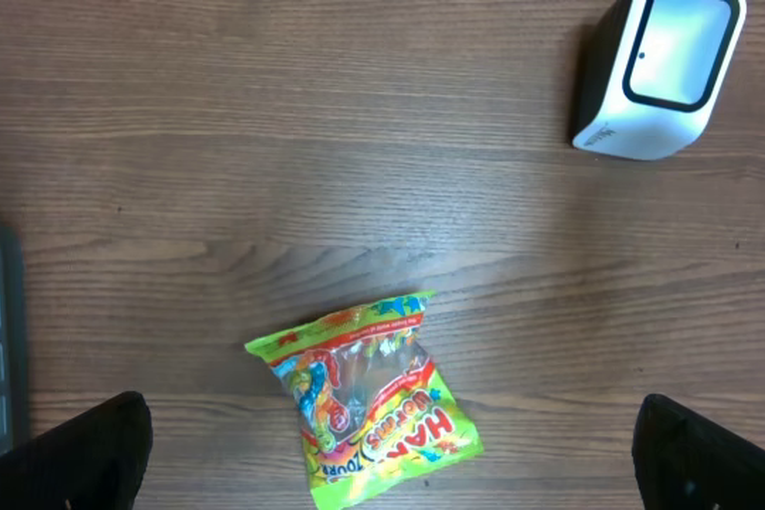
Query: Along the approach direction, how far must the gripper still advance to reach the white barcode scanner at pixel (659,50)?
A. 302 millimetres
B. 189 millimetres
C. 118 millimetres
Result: A.
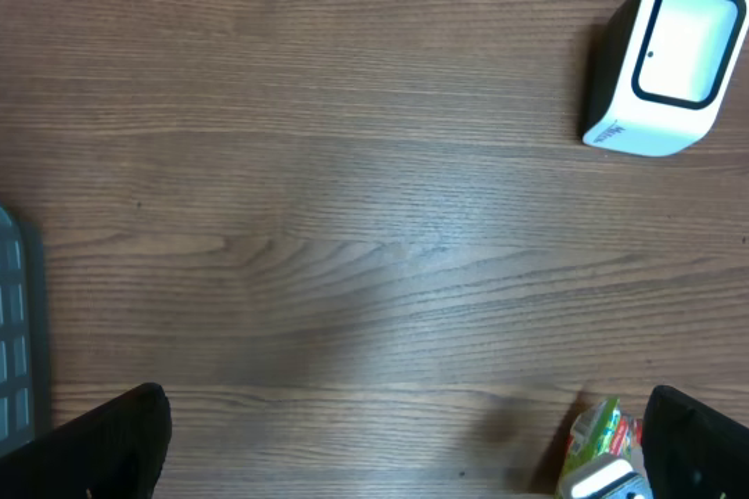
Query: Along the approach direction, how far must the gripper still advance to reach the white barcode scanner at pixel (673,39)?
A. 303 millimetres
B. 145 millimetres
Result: A.
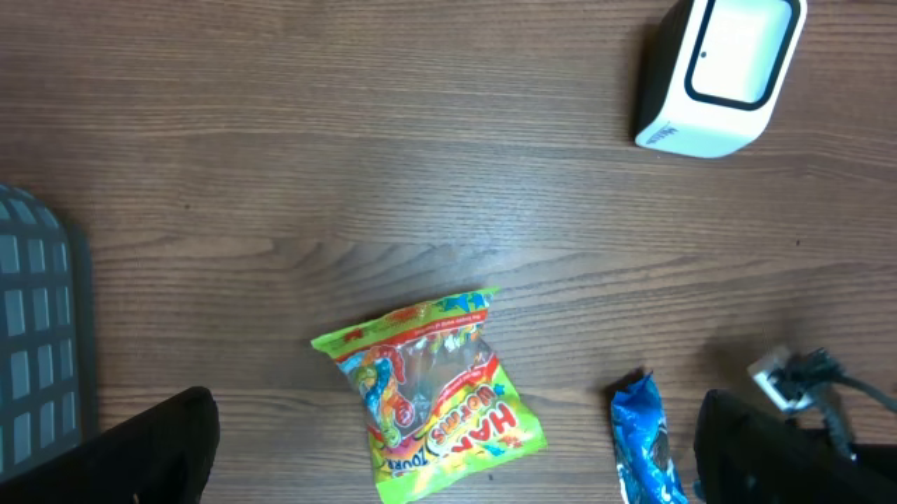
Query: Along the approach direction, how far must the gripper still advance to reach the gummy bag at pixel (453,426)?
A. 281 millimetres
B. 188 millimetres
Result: B.
